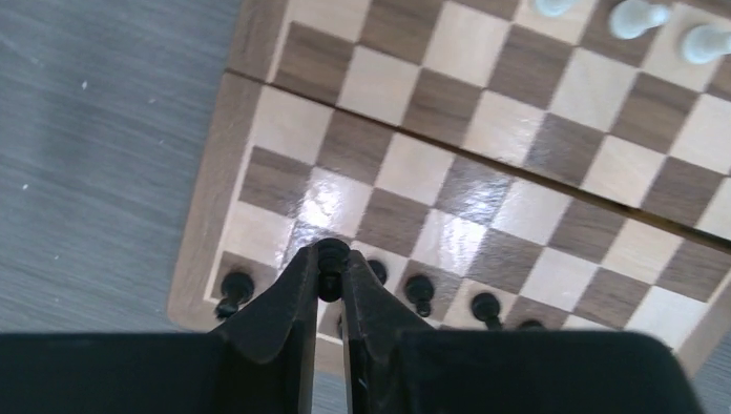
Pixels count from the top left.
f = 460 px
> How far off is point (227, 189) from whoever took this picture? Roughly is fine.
Looks like 222 millimeters.
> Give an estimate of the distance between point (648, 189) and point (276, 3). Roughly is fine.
They're about 193 millimeters apart.
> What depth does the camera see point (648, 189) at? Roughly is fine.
Estimated at 224 millimeters.
